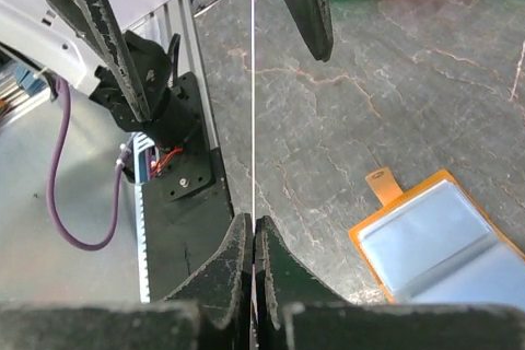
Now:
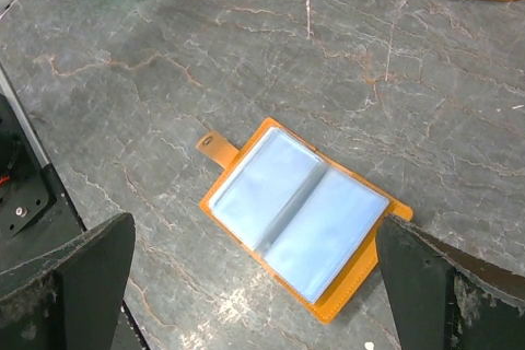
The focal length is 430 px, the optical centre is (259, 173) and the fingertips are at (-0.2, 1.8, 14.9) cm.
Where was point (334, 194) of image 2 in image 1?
[497, 270]
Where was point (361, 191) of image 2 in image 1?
out of view
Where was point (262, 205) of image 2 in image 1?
[415, 255]
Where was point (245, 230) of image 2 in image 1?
[389, 273]
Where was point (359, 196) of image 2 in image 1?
out of view
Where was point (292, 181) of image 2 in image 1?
[454, 242]
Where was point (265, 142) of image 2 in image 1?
[434, 193]
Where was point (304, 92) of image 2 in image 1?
[490, 155]
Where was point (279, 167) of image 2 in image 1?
[443, 224]
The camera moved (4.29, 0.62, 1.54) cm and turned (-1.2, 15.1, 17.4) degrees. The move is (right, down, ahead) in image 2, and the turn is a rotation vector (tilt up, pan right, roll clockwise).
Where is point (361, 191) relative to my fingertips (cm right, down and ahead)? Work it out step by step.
Same point in image 1: out of view, so can't triangulate
Depth by eye ≈ 32.1 cm
Right of the camera = (x - centre x) * depth / focal length = (361 - 259) * 32.1 / 430 = 7.6 cm
Down from the camera = (y - centre y) * depth / focal length = (191 - 173) * 32.1 / 430 = 1.3 cm
Offset = (right, down, depth) - fingertips = (7.6, 1.3, 32.1) - (-0.2, 1.8, 14.9) = (7.8, -0.5, 17.2) cm
Between the fingers? no
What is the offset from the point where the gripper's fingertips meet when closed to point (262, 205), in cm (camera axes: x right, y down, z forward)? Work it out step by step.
Same point in image 1: (415, 255)
Lens distortion: small
With the camera's turn undone = (415, 255) rotated by (1.2, -15.1, -17.4) degrees = (311, 210)
Parallax in x = 311 - 262 = 49 px
Pixels from centre = 311 - 259 = 52 px
Depth = (focal length * move right - pixels from centre * move ahead) / parallax = (430 * 4.29 - 52 * 1.54) / 49 = (1844.7 - 80.08) / 49 = 1764.62 / 49 = 36.0 cm
Right of the camera = (x - centre x) * depth / focal length = (262 - 259) * 36.0 / 430 = 0.3 cm
Down from the camera = (y - centre y) * depth / focal length = (205 - 173) * 36.0 / 430 = 2.7 cm
Offset = (right, down, depth) - fingertips = (0.3, 2.7, 36.0) - (-0.2, 1.8, 14.9) = (0.5, 0.9, 21.1) cm
Between the fingers? no
